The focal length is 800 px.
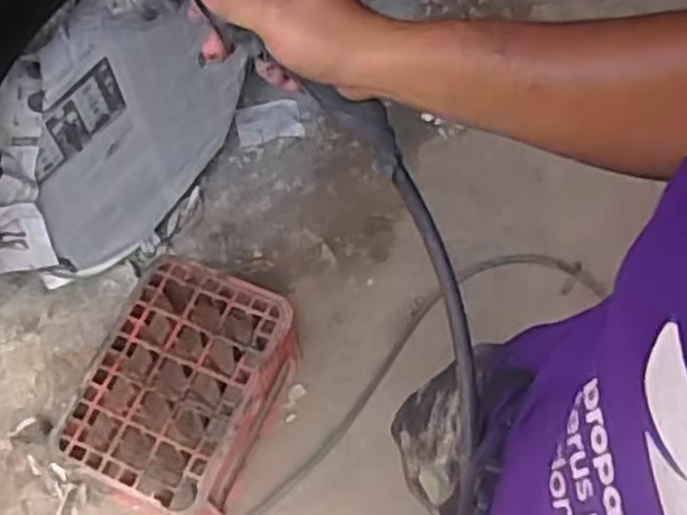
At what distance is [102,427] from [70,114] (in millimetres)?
503

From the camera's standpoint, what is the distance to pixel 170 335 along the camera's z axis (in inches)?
52.92

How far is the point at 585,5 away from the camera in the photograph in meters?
1.900

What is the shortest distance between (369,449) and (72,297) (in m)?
0.675

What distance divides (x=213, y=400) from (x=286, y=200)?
55.5 centimetres

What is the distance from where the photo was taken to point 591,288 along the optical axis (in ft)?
5.287

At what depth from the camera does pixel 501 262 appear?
5.428 ft

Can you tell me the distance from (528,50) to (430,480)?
431mm

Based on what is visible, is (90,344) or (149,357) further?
(90,344)

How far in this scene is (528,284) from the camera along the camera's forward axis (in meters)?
1.627

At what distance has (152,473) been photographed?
1.232 meters

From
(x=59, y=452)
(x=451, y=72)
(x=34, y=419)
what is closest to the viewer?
(x=451, y=72)

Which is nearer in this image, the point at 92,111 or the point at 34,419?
the point at 92,111

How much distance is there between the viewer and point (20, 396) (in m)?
1.520

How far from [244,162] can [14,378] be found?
648 millimetres

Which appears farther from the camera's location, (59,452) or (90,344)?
(90,344)

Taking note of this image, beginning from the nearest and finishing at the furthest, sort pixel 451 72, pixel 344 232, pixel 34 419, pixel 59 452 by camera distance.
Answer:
pixel 451 72
pixel 59 452
pixel 34 419
pixel 344 232

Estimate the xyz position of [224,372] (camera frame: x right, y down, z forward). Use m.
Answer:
(-0.198, 0.191, 1.322)

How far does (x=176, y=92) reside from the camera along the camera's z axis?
144.5cm

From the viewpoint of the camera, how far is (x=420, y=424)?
808 millimetres

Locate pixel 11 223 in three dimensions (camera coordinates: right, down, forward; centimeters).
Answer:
(-54.2, -5.6, 128.1)

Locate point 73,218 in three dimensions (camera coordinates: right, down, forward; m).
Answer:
(-0.481, -0.069, 1.403)

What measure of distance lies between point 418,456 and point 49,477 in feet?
2.948
